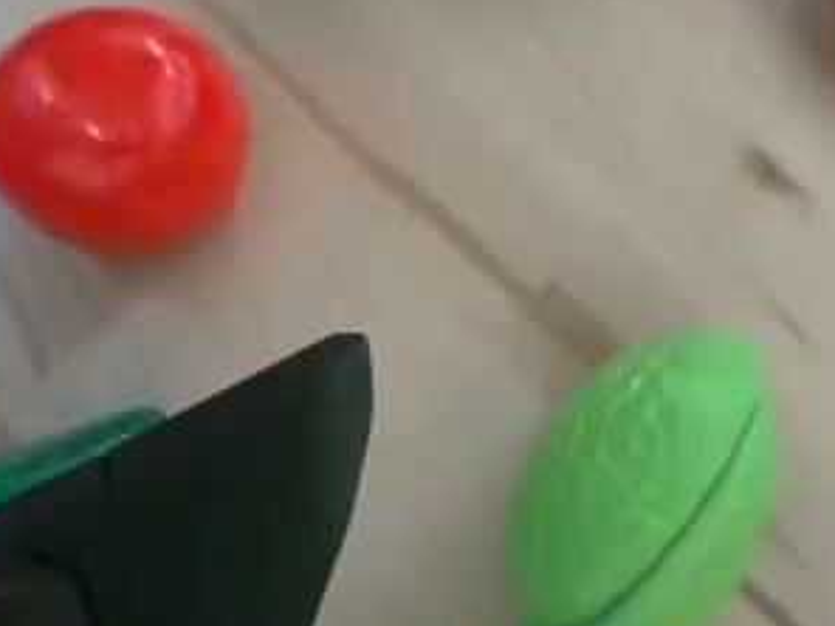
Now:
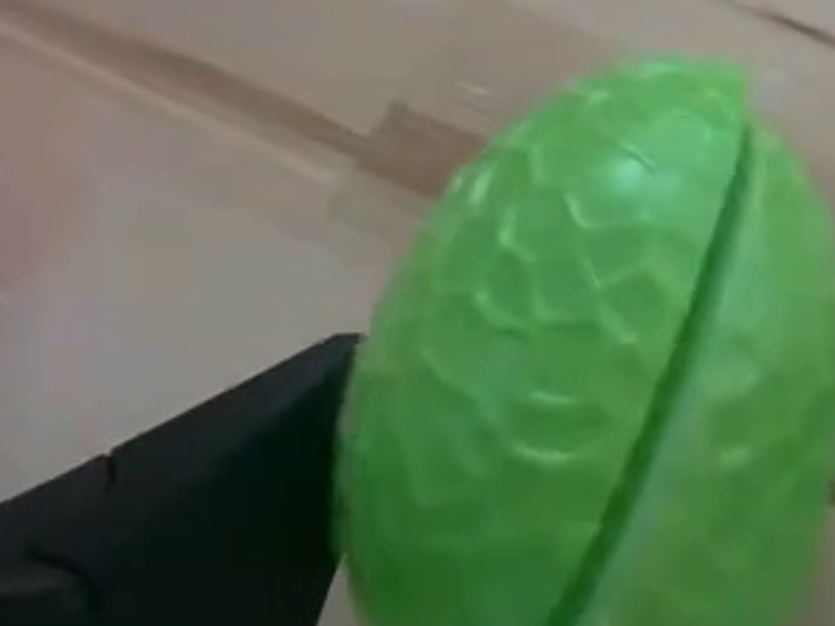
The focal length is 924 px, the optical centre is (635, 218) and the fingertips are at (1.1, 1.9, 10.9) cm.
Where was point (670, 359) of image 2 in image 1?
[706, 491]
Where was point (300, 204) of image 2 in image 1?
[480, 316]
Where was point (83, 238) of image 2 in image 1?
[341, 288]
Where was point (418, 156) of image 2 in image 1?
[559, 317]
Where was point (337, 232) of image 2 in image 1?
[497, 343]
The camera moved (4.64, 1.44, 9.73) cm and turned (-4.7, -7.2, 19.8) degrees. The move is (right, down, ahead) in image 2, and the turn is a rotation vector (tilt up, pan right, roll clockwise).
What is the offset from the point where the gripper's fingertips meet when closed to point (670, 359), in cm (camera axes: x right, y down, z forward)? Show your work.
Match in image 1: (706, 491)
Lens distortion: small
Without the rotation = (706, 491) rotated by (4.7, 7.2, -19.8) degrees = (896, 357)
Disparity in x = 896 - 670 = 226 px
Pixels from centre = 896 - 635 = 261 px
Depth = (focal length · move right - pixels from centre · move ahead) / disparity = (924 · 4.64 - 261 · 9.73) / 226 = (4287.36 - 2539.53) / 226 = 1747.83 / 226 = 7.7 cm
Right of the camera = (x - centre x) · depth / focal length = (670 - 635) · 7.7 / 924 = 0.3 cm
Down from the camera = (y - centre y) · depth / focal length = (359 - 218) · 7.7 / 924 = 1.2 cm
Offset = (right, down, depth) - fingertips = (0.3, 1.2, 7.7) - (1.1, 1.9, 10.9) = (-0.8, -0.7, -3.2) cm
Between the fingers? maybe
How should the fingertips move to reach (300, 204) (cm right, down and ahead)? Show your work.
Match in image 1: (480, 316)
Lens distortion: small
Without the rotation = (480, 316) rotated by (4.7, 7.2, -19.8) degrees = (625, 267)
Disparity in x = 625 - 300 = 325 px
Pixels from centre = 625 - 635 = -10 px
Depth = (focal length · move right - pixels from centre · move ahead) / disparity = (924 · 4.64 - (-10) · 9.73) / 325 = (4287.36 - (-97.3)) / 325 = 4384.66 / 325 = 13.5 cm
Right of the camera = (x - centre x) · depth / focal length = (300 - 635) · 13.5 / 924 = -4.9 cm
Down from the camera = (y - centre y) · depth / focal length = (204 - 218) · 13.5 / 924 = -0.2 cm
Offset = (right, down, depth) - fingertips = (-4.9, -0.2, 13.5) - (1.1, 1.9, 10.9) = (-6.0, -2.1, 2.6) cm
Between the fingers? no
